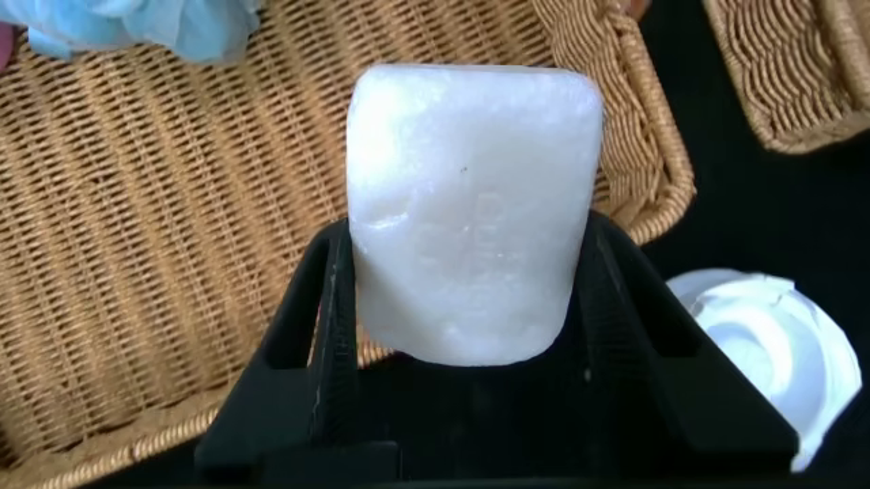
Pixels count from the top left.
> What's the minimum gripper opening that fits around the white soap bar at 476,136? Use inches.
~2.3 in
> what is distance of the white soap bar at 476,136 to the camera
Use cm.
~9.9 cm
